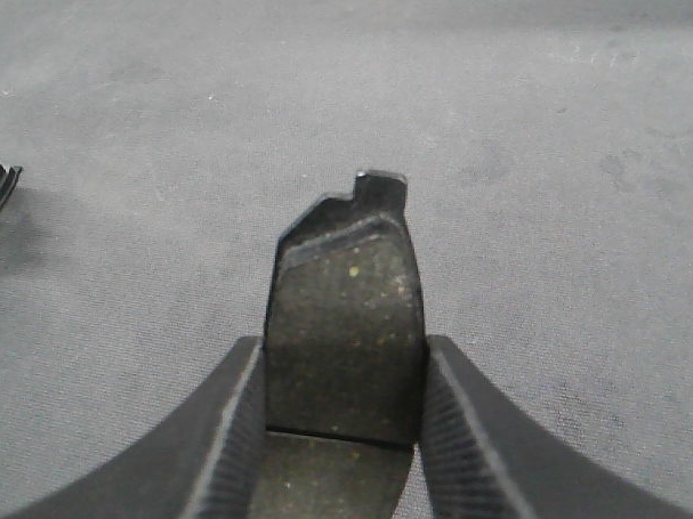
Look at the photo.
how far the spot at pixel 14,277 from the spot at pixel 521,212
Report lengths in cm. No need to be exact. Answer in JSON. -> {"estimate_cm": 44}
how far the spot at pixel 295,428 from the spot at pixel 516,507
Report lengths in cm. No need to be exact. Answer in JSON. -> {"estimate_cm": 7}
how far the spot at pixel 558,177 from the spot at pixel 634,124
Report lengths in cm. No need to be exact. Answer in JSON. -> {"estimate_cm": 10}
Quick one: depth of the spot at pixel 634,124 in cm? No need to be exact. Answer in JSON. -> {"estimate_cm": 51}
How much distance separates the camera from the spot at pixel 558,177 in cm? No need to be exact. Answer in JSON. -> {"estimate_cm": 48}
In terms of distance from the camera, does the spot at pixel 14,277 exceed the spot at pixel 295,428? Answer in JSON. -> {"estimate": true}
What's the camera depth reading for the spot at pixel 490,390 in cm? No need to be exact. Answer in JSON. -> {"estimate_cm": 9}
